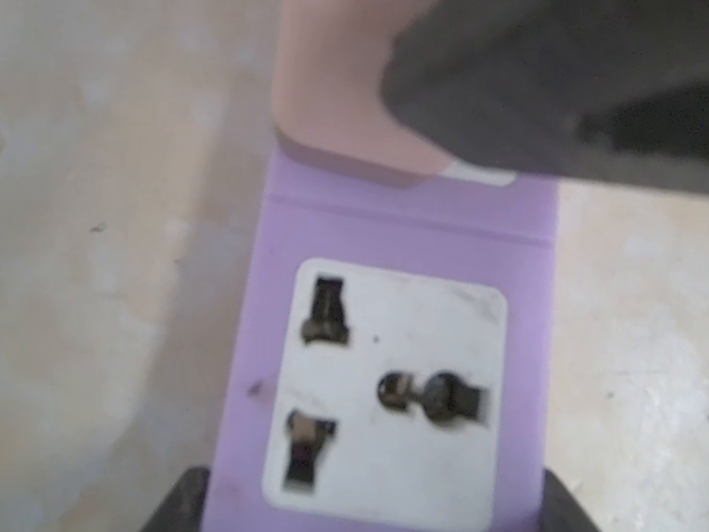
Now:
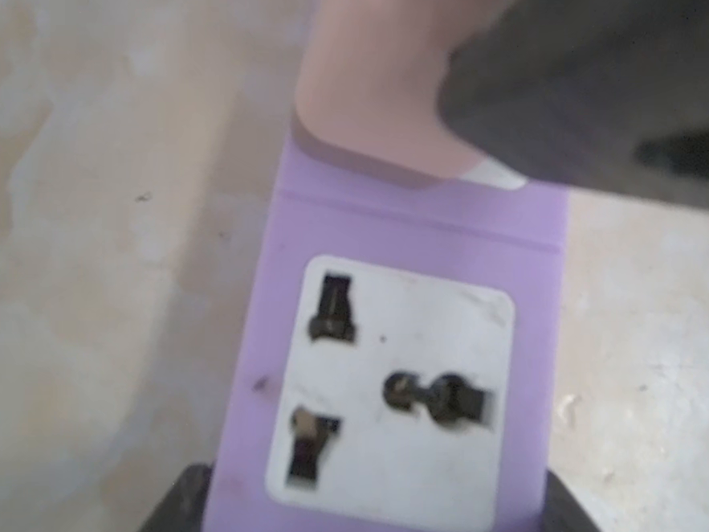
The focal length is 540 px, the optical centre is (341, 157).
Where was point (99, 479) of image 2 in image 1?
[59, 515]
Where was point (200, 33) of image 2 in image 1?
[151, 60]
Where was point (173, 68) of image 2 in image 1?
[124, 97]
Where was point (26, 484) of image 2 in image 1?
out of view
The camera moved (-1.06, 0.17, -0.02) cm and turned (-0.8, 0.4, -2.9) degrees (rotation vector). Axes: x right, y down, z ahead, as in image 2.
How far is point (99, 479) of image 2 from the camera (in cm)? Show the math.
Match in image 1: (59, 515)
Lens distortion: small, but non-square pixels can throw off triangulation
Depth by eye ≈ 9.6 cm
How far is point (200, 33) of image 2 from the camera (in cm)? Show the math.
Match in image 1: (151, 60)
Lens distortion: small, but non-square pixels can throw off triangulation
Depth by eye ≈ 11.7 cm
